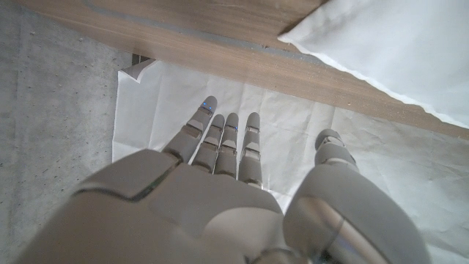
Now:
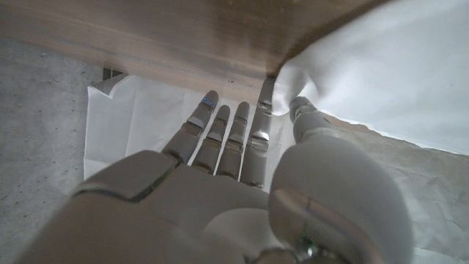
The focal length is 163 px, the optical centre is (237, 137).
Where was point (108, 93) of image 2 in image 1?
[136, 77]
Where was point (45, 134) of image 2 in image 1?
[80, 115]
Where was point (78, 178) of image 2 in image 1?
[107, 160]
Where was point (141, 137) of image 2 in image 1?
[165, 122]
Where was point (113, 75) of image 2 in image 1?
[141, 60]
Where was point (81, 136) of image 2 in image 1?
[111, 120]
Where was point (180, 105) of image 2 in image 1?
[203, 91]
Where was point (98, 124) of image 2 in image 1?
[126, 108]
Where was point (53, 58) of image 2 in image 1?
[89, 43]
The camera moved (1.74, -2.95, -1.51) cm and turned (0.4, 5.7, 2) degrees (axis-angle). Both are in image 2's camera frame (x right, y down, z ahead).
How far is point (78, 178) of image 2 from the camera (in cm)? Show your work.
Same point in image 1: (107, 160)
Lens distortion: small
Without the rotation = (107, 160) rotated by (-0.4, -5.7, -2) degrees = (79, 169)
Shift in y = 169 - 178 = -9 px, too small to triangulate
Depth ≈ 52.6 cm
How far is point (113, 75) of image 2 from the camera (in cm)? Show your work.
Same point in image 1: (141, 60)
Lens distortion: small, but non-square pixels can throw off triangulation
Depth ≈ 46.0 cm
